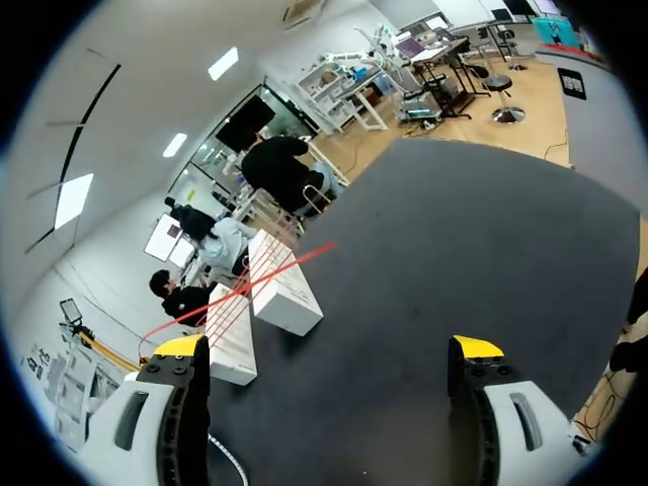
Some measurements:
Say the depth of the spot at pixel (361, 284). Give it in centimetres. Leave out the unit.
36.6
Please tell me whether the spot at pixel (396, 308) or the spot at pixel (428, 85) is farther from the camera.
spot at pixel (428, 85)
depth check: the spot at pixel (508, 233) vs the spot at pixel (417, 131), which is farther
spot at pixel (417, 131)
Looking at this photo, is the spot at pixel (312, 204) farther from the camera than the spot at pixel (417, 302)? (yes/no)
yes
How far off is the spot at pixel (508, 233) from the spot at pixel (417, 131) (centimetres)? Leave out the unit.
240.4
